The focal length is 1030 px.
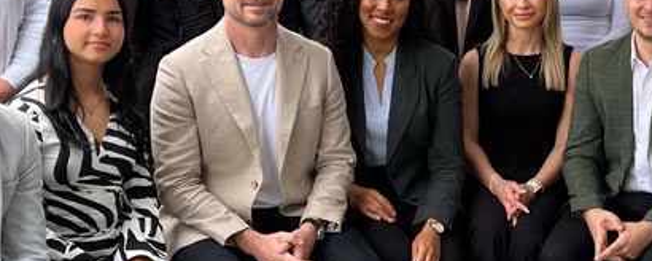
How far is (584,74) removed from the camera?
3321 mm

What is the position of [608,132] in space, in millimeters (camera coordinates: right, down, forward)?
(913, 10, 3279)

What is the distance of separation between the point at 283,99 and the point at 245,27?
0.83ft

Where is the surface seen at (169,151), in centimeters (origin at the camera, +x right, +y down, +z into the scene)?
(-46, 6, 317)

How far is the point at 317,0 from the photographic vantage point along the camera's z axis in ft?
12.7

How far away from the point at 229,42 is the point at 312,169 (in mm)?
488

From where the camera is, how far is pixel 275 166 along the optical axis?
3264 mm

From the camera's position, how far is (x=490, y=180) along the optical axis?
11.3 ft

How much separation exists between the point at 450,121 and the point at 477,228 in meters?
0.36

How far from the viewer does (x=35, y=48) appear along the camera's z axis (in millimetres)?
3251

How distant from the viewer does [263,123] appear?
3254 millimetres

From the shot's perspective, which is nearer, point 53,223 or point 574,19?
point 53,223

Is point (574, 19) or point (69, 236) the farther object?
point (574, 19)

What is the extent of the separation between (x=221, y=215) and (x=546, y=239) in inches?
39.5

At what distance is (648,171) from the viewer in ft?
10.6

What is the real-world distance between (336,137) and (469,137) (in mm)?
516

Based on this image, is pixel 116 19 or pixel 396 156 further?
pixel 396 156

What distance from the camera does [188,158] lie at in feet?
10.5

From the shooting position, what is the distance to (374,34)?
11.2ft

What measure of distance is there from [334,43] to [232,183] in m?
0.59

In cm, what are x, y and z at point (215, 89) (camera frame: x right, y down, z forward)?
(-33, -12, 318)
